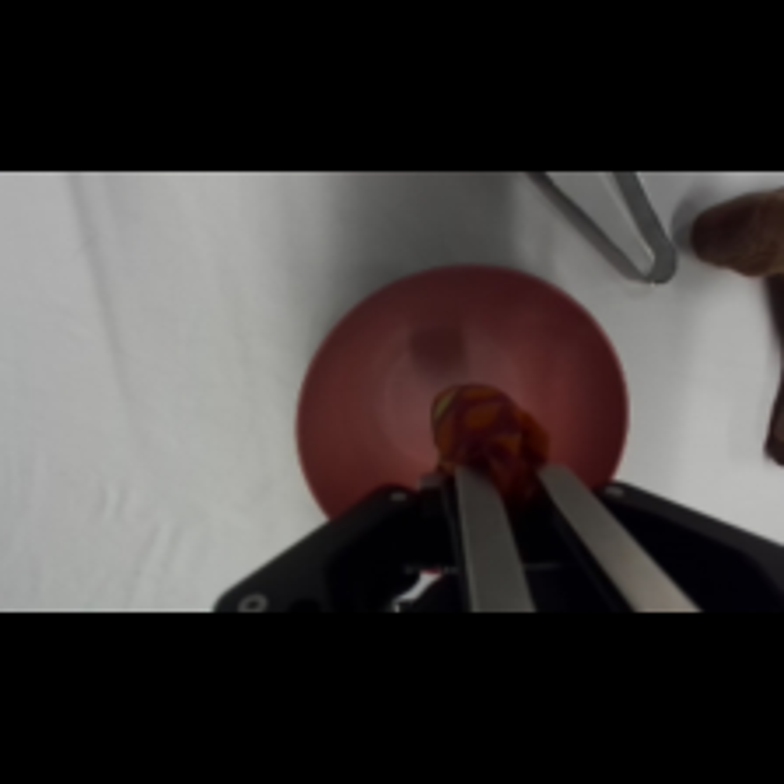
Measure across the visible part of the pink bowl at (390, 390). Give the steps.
Physical size: about 16.5 cm
Edge pixels: (300, 402), (616, 364)
Size in the image = sqrt((616 - 300)^2 + (402 - 364)^2) = 318 px
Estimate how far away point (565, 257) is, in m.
0.26
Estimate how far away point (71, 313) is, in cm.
26.1
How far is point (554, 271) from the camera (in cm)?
25.7
